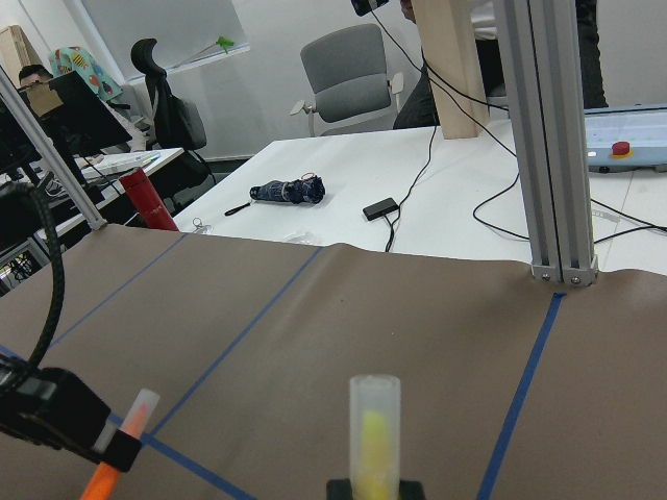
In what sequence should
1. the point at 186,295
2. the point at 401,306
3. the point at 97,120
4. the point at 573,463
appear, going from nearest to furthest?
the point at 573,463 → the point at 401,306 → the point at 186,295 → the point at 97,120

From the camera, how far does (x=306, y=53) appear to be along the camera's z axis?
255.7 centimetres

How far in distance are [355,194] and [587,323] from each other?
2.459ft

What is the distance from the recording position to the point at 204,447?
22.00 inches

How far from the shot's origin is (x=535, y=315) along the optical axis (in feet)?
1.80

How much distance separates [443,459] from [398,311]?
0.22m

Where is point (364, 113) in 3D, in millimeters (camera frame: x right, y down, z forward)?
(167, -739, 2622)

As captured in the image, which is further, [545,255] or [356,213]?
[356,213]

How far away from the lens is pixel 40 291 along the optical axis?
110.8cm

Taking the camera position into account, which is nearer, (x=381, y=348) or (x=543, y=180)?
(x=543, y=180)

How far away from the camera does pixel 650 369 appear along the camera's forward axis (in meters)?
0.45

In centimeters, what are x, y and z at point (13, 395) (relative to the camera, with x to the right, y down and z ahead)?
(-17.8, 8.2, 26.5)

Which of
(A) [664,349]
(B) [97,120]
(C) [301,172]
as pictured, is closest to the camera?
(A) [664,349]

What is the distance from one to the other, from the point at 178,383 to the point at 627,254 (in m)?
0.68

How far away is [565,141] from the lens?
1.527 feet

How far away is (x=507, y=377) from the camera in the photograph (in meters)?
0.50

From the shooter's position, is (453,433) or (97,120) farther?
(97,120)

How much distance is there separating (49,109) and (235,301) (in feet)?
5.30

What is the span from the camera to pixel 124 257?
1.10m

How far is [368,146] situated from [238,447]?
1048 millimetres

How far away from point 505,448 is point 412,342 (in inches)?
6.79

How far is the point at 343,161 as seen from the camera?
139.4cm

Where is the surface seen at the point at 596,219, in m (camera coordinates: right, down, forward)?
(0.445, -0.049, 0.812)
